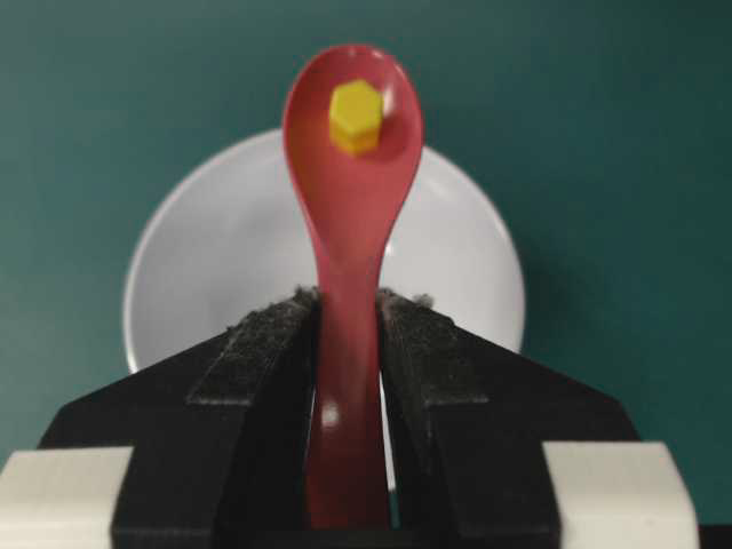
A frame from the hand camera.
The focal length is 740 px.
1. How far does the camera sit from the spot at (561,146)? Tell me briefly.
Looks like 37.8 cm.
2. Now find how far the spot at (415,285) is from the spot at (561,146). Tell me briefly.
About 10.9 cm apart.
3. camera to the spot at (71,240) distance pls
Tell me briefly.
Depth: 36.7 cm.
4. In this image, is the spot at (415,285) over 19 cm away from the camera? (Y/N)
Y
5. Give me the range from the camera to the spot at (196,153). Tell me briefly.
It's 38.3 cm away.
6. what depth is the spot at (209,289) at
Tell me briefly.
32.0 cm or so.
